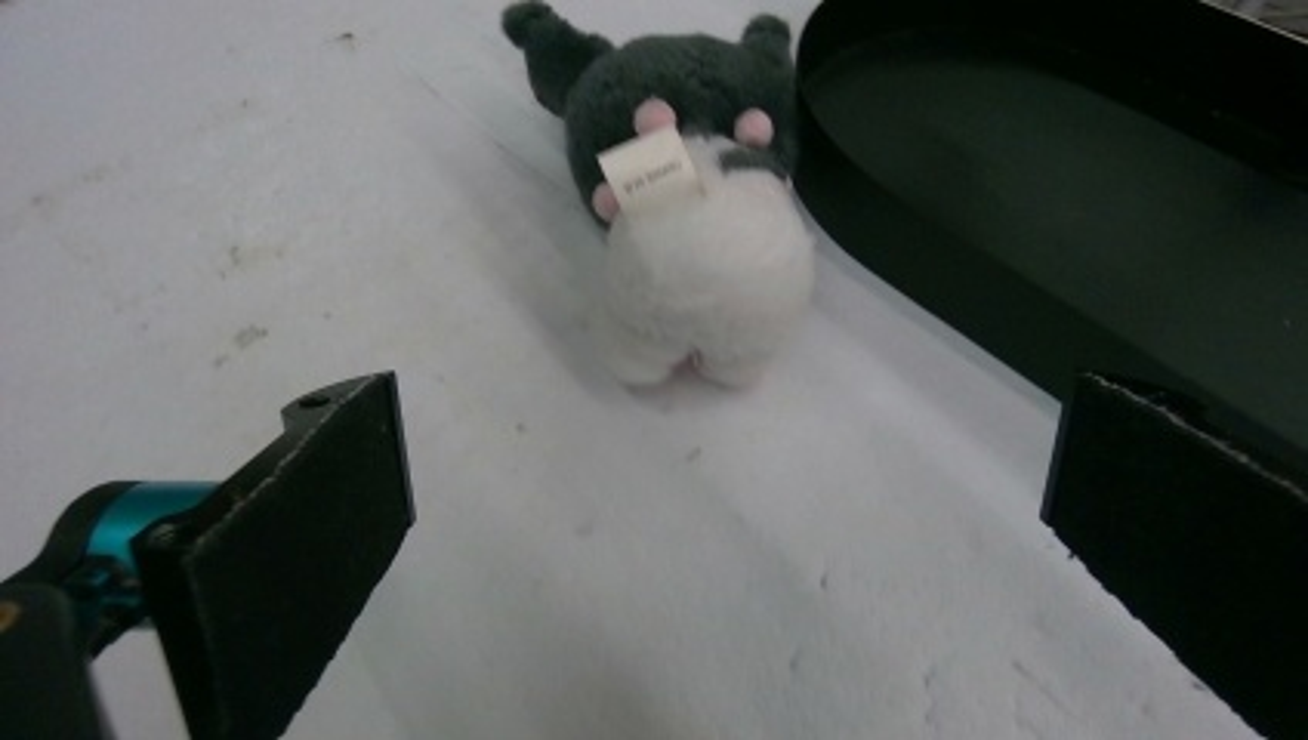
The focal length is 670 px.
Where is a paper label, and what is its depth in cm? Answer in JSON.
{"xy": [646, 164], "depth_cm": 13.9}
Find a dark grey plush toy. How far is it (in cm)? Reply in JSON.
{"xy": [714, 84], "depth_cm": 16.7}
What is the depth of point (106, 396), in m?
0.176
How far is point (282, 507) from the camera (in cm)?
6.4
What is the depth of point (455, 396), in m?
0.177
